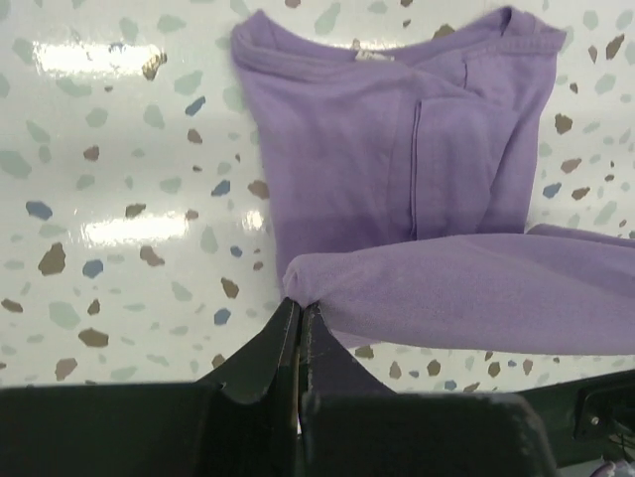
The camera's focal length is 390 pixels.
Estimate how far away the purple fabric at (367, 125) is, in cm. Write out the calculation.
True size ≈ 22.4 cm
Endpoints: (260, 145), (549, 92)
Apparent size = √((549 − 260)² + (145 − 92)²) = 294 px
Depth = focal length × true size / apparent size = 390 × 22.4 / 294 = 29.7 cm
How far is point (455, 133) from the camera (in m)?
0.292
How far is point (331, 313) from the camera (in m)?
0.148
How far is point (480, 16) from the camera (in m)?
0.280
